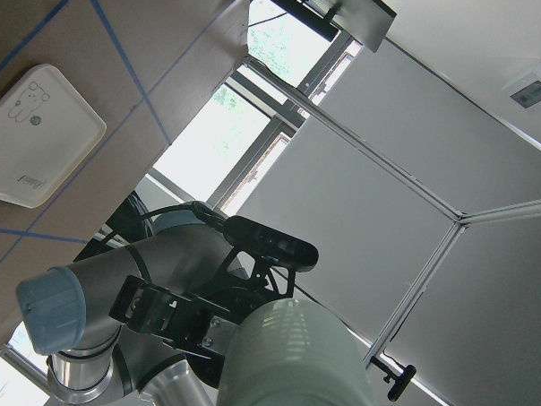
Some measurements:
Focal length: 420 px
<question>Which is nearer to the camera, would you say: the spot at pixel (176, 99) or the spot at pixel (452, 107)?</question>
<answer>the spot at pixel (176, 99)</answer>
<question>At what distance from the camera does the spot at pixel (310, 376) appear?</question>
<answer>roughly 13.5cm</answer>
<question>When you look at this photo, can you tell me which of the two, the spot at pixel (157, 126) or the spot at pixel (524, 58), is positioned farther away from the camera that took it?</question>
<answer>the spot at pixel (524, 58)</answer>
